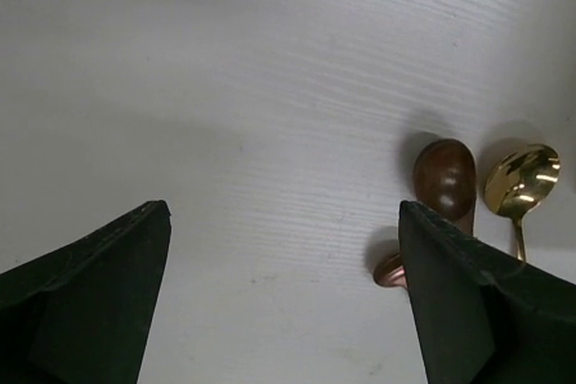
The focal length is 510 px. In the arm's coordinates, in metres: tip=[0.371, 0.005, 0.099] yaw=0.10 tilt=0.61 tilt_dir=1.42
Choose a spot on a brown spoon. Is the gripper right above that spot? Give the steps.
Brown spoon: at (443, 168)
Spot straight below the gripper: (255, 137)
Error right in the picture ≈ 0.085 m
Error up in the picture ≈ -0.015 m
Picture right, in the arm's axes = (cos(yaw), sin(yaw)) = (cos(0.10), sin(0.10)) = (0.995, 0.100)
Picture up, in the arm's axes = (-sin(yaw), cos(yaw)) = (-0.100, 0.995)
Move = error right × picture right + error up × picture up = 0.085 × (0.995, 0.100) + (-0.015) × (-0.100, 0.995) = (0.086, -0.006) m
New position = tip + move = (0.371, 0.005) + (0.086, -0.006) = (0.457, -0.001) m
Distance to move = √(0.086² + (-0.006)²) = 0.086 m
Lined up (within 0.02 m)? 0.086 ≥ 0.02, so no
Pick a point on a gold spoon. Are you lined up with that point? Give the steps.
Gold spoon: at (523, 178)
Spot straight below the gripper: (255, 137)
Error right in the picture ≈ 0.126 m
Error up in the picture ≈ -0.023 m
Picture right, in the arm's axes = (cos(yaw), sin(yaw)) = (cos(0.10), sin(0.10)) = (0.995, 0.100)
Picture up, in the arm's axes = (-sin(yaw), cos(yaw)) = (-0.100, 0.995)
Move = error right × picture right + error up × picture up = 0.126 × (0.995, 0.100) + (-0.023) × (-0.100, 0.995) = (0.128, -0.010) m
New position = tip + move = (0.371, 0.005) + (0.128, -0.010) = (0.499, -0.005) m
Distance to move = √(0.128² + (-0.010)²) = 0.128 m
Lined up (within 0.02 m)? 0.128 ≥ 0.02, so no
